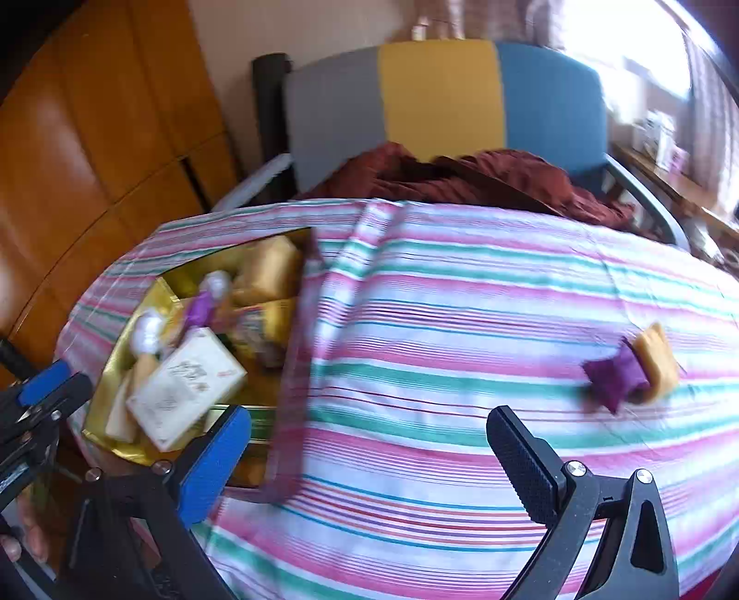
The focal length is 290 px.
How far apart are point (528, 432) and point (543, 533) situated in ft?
0.428

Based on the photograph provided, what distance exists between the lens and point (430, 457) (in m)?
0.181

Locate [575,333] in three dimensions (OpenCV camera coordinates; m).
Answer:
(0.203, 0.010, 0.224)

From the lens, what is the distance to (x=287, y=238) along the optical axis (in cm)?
32.1

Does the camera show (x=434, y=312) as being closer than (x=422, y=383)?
No

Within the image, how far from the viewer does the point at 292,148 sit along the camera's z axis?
89.7cm

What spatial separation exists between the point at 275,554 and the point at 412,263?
314 millimetres

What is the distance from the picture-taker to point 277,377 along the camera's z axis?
24.8 centimetres

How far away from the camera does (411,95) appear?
666 millimetres

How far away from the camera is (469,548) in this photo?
0.132m

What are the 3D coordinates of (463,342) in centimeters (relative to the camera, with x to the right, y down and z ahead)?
(8.4, 1.7, 24.1)

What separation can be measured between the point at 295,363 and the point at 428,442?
0.369 feet

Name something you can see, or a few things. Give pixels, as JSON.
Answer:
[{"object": "purple wrapper", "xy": [614, 374]}, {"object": "tin", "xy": [116, 369]}]

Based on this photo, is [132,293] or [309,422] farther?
[132,293]

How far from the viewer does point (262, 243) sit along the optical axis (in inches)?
11.30

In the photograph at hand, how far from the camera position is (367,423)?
0.673ft

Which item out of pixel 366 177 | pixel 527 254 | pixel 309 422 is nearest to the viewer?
pixel 309 422

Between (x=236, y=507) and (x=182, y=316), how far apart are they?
0.250m
